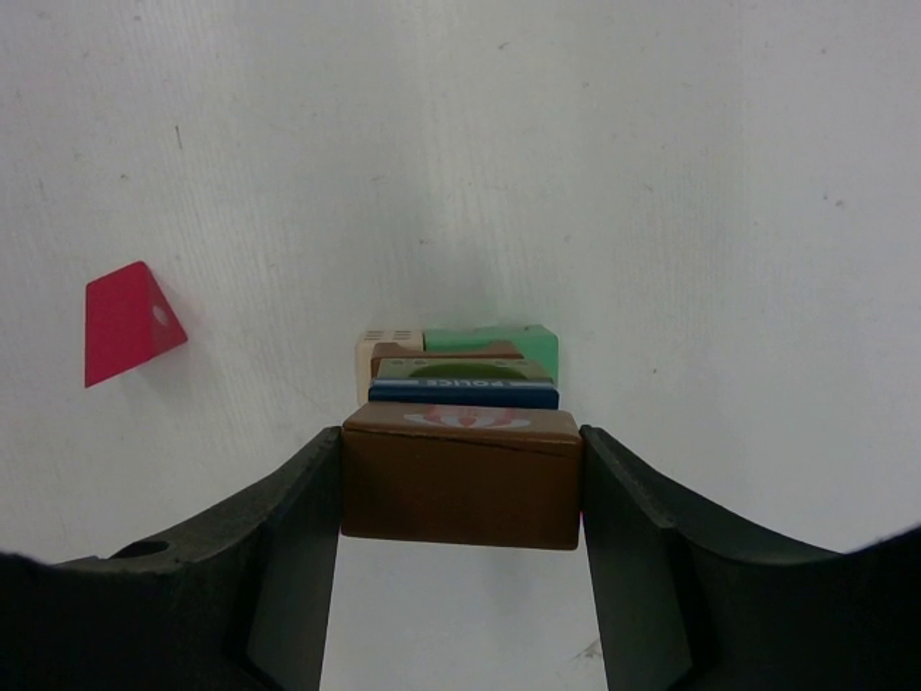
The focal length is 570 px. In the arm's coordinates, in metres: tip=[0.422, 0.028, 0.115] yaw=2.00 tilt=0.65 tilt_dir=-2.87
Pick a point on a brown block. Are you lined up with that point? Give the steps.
Brown block: pixel (433, 474)
Spot straight below the gripper: (466, 422)
Offset right in the image ≈ -0.010 m
Offset up in the image ≈ -0.005 m
Image right, in the arm's axes = (cos(yaw), sin(yaw)) = (cos(2.00), sin(2.00)) = (-0.416, 0.909)
Image up, in the arm's axes = (-sin(yaw), cos(yaw)) = (-0.909, -0.416)
Move = offset right × image right + offset up × image up = -0.010 × (-0.416, 0.909) + (-0.005) × (-0.909, -0.416) = (0.009, -0.007) m
Target = tip + move = (0.422, 0.028) + (0.009, -0.007) = (0.431, 0.021) m
Length of the move = √(0.009² + (-0.007)²) = 0.011 m
Lined up (within 0.02 m)? 0.011 < 0.02, so yes
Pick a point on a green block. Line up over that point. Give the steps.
Green block: pixel (538, 344)
Spot straight below the gripper: (466, 422)
Offset right in the image ≈ 0.042 m
Offset up in the image ≈ -0.002 m
Image right, in the arm's axes = (cos(yaw), sin(yaw)) = (cos(2.00), sin(2.00)) = (-0.416, 0.909)
Image up, in the arm's axes = (-sin(yaw), cos(yaw)) = (-0.909, -0.416)
Move = offset right × image right + offset up × image up = 0.042 × (-0.416, 0.909) + (-0.002) × (-0.909, -0.416) = (-0.016, 0.039) m
Target = tip + move = (0.422, 0.028) + (-0.016, 0.039) = (0.406, 0.067) m
Length of the move = √((-0.016)² + 0.039²) = 0.042 m
Lined up before the move (within 0.02 m)? 0.042 ≥ 0.02, so no
